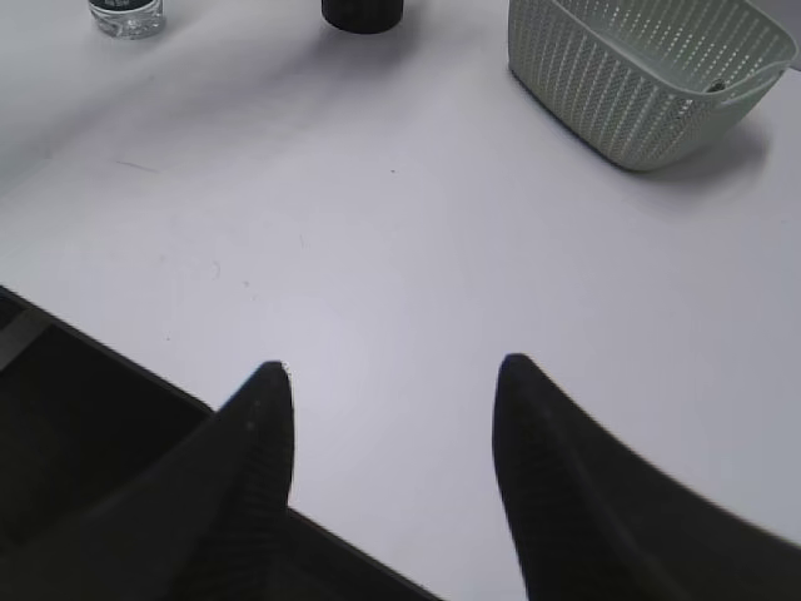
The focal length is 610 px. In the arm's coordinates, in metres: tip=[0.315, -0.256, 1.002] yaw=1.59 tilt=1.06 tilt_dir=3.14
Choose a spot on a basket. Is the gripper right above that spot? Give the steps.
Basket: pixel (648, 78)
Going straight down, the gripper lands at: (372, 600)
Offset right in the image ~ 0.183 m
Offset up in the image ~ 0.304 m
Image right, in the arm's axes = (cos(yaw), sin(yaw)) = (cos(1.59), sin(1.59)) = (-0.019, 1.000)
Image up, in the arm's axes = (-sin(yaw), cos(yaw)) = (-1.000, -0.019)
Move = offset right * image right + offset up * image up = 0.183 * (-0.019, 1.000) + 0.304 * (-1.000, -0.019) = (-0.307, 0.177) m
Target = tip + move = (0.315, -0.256) + (-0.307, 0.177) = (0.008, -0.079) m
Length of the move = sqrt((-0.307)**2 + 0.177**2) = 0.354 m
Lined up (within 0.02 m)? 0.354 >= 0.02, so no
